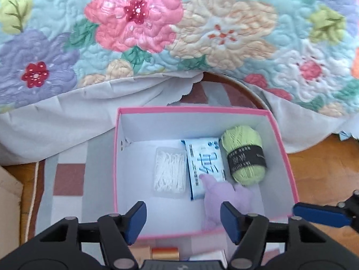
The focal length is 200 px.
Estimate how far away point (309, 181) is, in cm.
45.4
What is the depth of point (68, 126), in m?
0.34
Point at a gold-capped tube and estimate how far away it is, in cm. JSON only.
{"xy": [164, 253], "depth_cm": 30.3}
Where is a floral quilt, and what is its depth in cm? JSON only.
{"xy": [179, 33], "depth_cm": 25.3}
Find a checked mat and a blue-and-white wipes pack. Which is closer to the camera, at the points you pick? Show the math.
Checked mat: at (68, 178), depth ≈ 35.2 cm
Blue-and-white wipes pack: at (203, 165), depth ≈ 38.8 cm
Depths: 35.2 < 38.8
Closer: checked mat
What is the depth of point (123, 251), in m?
0.07
